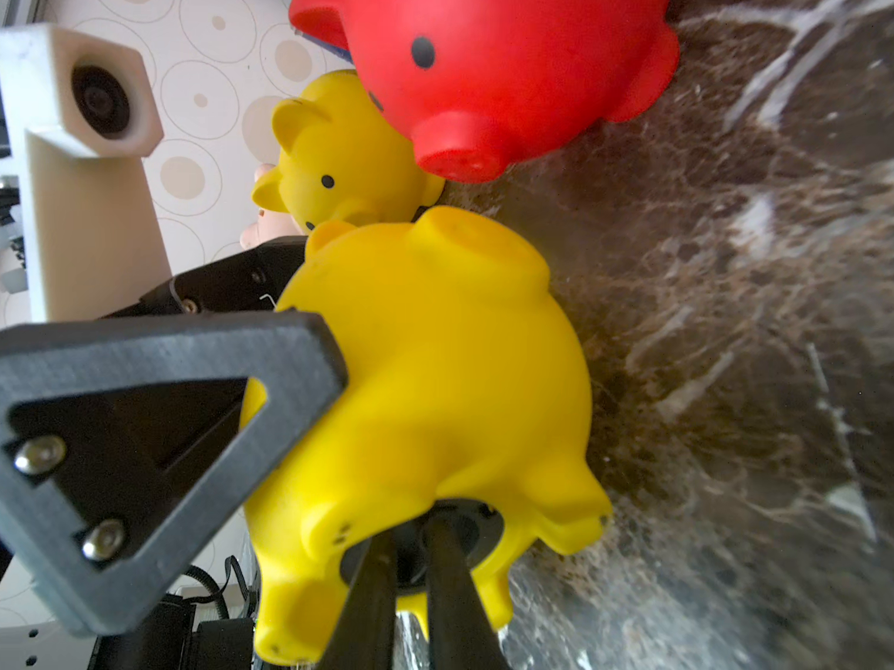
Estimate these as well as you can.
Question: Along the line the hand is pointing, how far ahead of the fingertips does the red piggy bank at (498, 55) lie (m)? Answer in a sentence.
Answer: The forward offset of the red piggy bank at (498, 55) from the gripper's fingertips along the approach axis is 0.058 m.

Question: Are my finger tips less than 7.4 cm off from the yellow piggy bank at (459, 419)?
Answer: Yes.

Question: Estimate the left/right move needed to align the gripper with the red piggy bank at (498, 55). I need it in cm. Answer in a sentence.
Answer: The TCP must translate sideways to align with the red piggy bank at (498, 55), by 2.2 cm to the right.

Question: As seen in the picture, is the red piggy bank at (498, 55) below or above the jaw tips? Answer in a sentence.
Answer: The red piggy bank at (498, 55) appears above the jaw tips in the picture.

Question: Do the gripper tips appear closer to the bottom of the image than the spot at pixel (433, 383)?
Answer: Yes.

